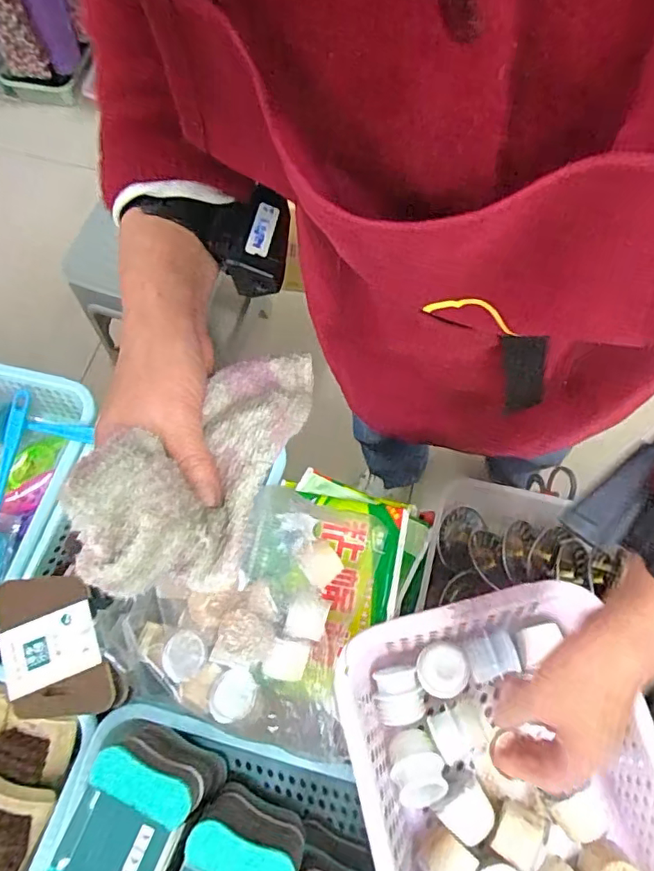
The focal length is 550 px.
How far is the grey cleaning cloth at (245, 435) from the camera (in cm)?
31.5
